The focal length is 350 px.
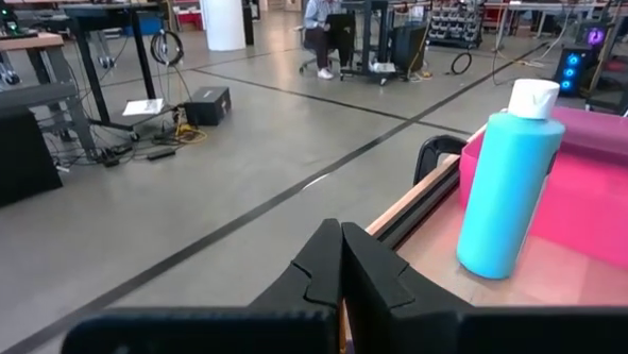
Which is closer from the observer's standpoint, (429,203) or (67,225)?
(429,203)

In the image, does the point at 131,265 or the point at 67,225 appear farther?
the point at 67,225

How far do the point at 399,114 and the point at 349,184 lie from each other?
1298 mm

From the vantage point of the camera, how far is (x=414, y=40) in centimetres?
403.9

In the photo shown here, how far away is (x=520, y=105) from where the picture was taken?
241 millimetres

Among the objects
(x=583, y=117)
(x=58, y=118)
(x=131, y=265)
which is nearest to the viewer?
(x=583, y=117)

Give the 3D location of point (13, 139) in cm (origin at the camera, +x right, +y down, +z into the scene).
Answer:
(-165.4, -20.5, 184.3)

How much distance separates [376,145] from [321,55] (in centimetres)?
200.8

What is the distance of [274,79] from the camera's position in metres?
4.179

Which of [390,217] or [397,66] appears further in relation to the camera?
[397,66]

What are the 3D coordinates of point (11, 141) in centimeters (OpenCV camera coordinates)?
(-166.1, -19.2, 183.8)

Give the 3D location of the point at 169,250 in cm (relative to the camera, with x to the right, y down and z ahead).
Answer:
(-67.9, 34.4, 160.3)

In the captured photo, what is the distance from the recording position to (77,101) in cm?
223.1

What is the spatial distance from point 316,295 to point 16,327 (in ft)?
5.607

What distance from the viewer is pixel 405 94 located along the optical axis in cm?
356.4

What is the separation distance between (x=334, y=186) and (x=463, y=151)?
1683 mm

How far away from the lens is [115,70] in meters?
4.294

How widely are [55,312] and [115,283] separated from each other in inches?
8.59

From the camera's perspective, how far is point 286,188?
80.73 inches

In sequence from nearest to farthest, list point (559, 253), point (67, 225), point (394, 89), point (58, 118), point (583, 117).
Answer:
point (559, 253), point (583, 117), point (67, 225), point (58, 118), point (394, 89)

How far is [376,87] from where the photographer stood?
3.776m

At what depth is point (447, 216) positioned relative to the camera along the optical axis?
380 mm

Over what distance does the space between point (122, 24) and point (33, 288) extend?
1.909 metres
